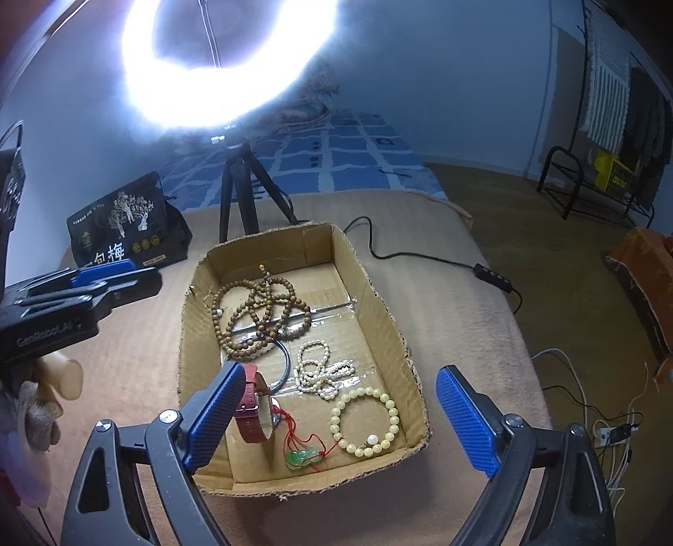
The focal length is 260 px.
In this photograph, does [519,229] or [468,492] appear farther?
[519,229]

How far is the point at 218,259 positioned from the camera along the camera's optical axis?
28.9 cm

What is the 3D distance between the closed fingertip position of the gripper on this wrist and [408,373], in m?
0.075

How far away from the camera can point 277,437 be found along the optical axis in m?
0.192

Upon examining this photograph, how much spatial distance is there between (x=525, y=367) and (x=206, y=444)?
0.308 meters

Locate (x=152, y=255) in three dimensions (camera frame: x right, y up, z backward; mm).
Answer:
(-299, 58, -333)

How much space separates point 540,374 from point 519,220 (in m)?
0.848

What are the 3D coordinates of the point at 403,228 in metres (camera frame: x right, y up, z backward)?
(0.102, 0.100, -0.392)

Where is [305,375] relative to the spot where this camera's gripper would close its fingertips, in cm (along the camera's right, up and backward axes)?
(-3.2, -4.1, -10.0)

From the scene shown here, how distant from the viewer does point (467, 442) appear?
7.5cm

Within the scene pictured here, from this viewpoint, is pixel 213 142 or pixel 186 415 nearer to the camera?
pixel 186 415

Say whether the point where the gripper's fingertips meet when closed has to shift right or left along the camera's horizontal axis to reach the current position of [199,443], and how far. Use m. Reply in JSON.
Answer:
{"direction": "left", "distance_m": 0.046}

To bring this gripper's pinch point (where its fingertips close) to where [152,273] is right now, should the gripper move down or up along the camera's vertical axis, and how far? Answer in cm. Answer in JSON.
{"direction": "up", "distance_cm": 4.8}

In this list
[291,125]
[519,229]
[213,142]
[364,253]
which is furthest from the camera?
[519,229]

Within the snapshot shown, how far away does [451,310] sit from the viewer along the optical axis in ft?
0.932

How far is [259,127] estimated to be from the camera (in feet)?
2.767

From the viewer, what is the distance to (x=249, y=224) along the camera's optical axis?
30.1cm

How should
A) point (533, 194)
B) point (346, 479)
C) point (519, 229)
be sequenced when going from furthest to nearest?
point (533, 194)
point (519, 229)
point (346, 479)

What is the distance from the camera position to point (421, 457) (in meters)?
0.182

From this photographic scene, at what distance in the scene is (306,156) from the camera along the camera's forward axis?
675 millimetres

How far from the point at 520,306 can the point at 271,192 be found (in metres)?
0.808

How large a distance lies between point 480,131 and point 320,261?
1.652 meters

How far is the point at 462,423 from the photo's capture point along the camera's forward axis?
8.2 cm

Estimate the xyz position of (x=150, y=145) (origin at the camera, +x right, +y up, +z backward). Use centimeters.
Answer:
(-77.6, 60.6, -72.3)

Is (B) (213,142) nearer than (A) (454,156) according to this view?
Yes

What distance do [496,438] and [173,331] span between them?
13.22 inches

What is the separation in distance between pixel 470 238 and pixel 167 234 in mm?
486
